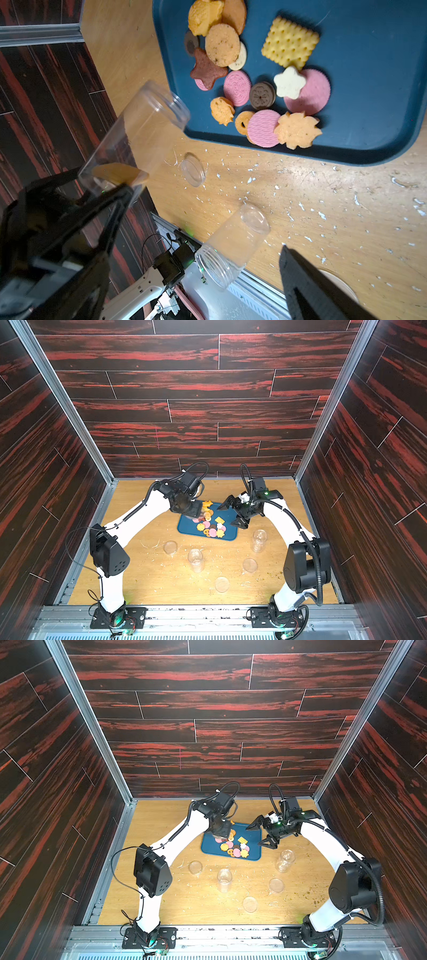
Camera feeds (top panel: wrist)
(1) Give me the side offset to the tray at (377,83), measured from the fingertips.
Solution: 14.8 cm right
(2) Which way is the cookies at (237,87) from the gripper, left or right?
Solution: Right
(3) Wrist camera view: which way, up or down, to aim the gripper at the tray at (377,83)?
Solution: Up
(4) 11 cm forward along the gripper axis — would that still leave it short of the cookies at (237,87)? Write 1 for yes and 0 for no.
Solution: 1
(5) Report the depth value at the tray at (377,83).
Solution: 14.4 cm
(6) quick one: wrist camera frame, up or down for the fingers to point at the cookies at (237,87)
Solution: Up
